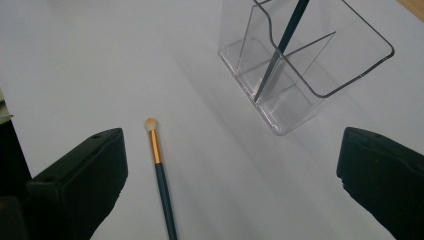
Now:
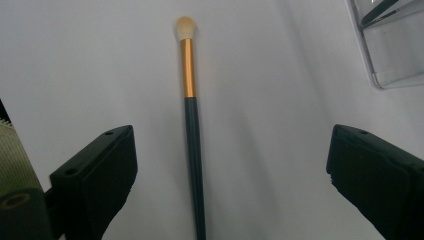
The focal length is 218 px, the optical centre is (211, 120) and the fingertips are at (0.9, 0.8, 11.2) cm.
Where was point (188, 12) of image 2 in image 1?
[152, 115]
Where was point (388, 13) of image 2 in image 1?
[267, 93]
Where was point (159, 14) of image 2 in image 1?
[135, 119]
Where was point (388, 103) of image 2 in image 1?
[288, 143]
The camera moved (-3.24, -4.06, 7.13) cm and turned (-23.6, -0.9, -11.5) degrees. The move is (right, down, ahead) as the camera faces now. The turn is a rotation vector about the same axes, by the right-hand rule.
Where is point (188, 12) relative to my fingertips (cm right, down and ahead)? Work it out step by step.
Match in image 1: (152, 115)
Lens distortion: small
With the camera's turn undone = (152, 115) rotated by (23.6, 0.9, 11.5) degrees = (161, 6)
Shift in x = 161 - 188 = -27 px
Pixels from centre = 161 - 211 = -50 px
Depth = (focal length × move right - pixels from centre × move ahead) / shift = (218 × (-3.24) - (-50) × 7.13) / (-27) = (-706.32 - (-356.5)) / (-27) = -349.82 / (-27) = 13.0 cm
Right of the camera = (x - centre x) × depth / focal length = (188 - 211) × 13.0 / 218 = -1.4 cm
Down from the camera = (y - centre y) × depth / focal length = (12 - 120) × 13.0 / 218 = -6.4 cm
Offset = (right, down, depth) - fingertips = (-1.4, -6.4, 13.0) - (0.9, 0.8, 11.2) = (-2.3, -7.2, 1.8) cm
Would the fingertips close on that exact spot? no
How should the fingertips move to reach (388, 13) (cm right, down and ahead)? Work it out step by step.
Match in image 1: (267, 93)
Lens distortion: small
With the camera's turn undone = (267, 93) rotated by (23.6, 0.9, 11.5) degrees = (294, 6)
Shift in x = 294 - 388 = -94 px
Pixels from centre = 294 - 211 = 83 px
Depth = (focal length × move right - pixels from centre × move ahead) / shift = (218 × (-3.24) - 83 × 7.13) / (-94) = (-706.32 - 591.79) / (-94) = -1298.11 / (-94) = 13.8 cm
Right of the camera ≈ 11.4 cm
Down from the camera ≈ -6.9 cm
Offset = (right, down, depth) - fingertips = (11.4, -6.9, 13.8) - (0.9, 0.8, 11.2) = (10.5, -7.7, 2.6) cm
Would the fingertips close on that exact spot? no
